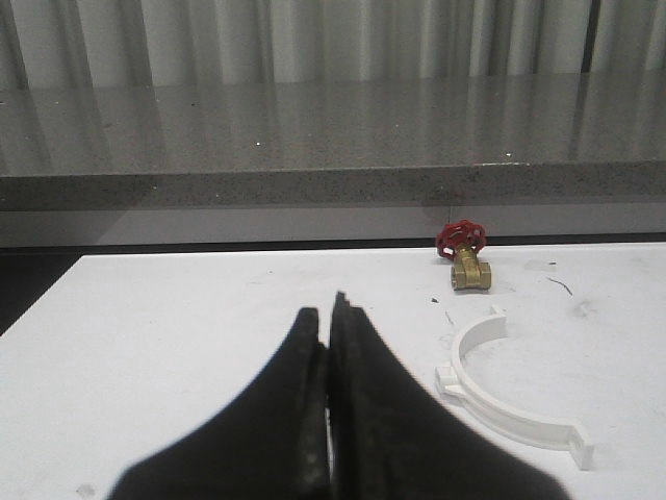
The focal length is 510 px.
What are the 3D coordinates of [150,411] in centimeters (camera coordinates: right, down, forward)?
(-12.9, 13.0, 36.0)

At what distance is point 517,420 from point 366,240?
0.294 meters

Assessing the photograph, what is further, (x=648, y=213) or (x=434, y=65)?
(x=434, y=65)

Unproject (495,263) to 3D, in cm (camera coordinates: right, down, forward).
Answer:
(17.2, 3.8, 54.2)

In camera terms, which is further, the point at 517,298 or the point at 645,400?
the point at 517,298

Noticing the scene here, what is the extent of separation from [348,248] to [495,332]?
0.213 meters

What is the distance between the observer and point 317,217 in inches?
22.91

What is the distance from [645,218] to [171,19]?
961 mm

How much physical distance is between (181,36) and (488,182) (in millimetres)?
830

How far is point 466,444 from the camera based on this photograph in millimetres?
68

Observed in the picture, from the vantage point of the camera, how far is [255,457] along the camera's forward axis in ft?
0.204

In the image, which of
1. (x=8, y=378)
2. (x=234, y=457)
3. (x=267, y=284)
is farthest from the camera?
(x=267, y=284)

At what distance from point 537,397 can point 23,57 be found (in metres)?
1.237

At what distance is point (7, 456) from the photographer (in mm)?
327

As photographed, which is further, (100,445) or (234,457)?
(100,445)

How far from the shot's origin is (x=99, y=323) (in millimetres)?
465

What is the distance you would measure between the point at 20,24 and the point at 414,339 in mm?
1125

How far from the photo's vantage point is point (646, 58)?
44.31 inches

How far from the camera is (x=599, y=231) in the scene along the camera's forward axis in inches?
22.79

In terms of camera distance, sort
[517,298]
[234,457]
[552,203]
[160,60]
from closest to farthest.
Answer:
1. [234,457]
2. [517,298]
3. [552,203]
4. [160,60]

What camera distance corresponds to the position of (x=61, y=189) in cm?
57.6

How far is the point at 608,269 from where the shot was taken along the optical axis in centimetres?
52.0

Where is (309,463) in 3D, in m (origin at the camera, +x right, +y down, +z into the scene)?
(-0.003, 0.030, 0.066)
